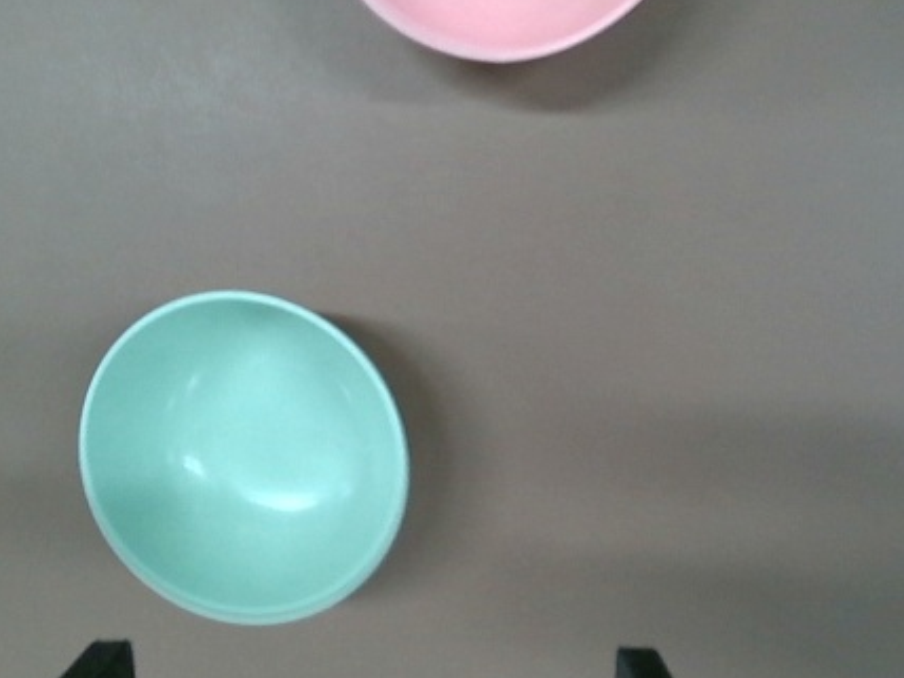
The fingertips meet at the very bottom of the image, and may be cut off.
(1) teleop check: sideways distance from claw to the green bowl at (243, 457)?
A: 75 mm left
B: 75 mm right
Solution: A: 75 mm left
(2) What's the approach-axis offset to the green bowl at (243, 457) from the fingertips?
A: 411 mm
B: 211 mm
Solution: B: 211 mm
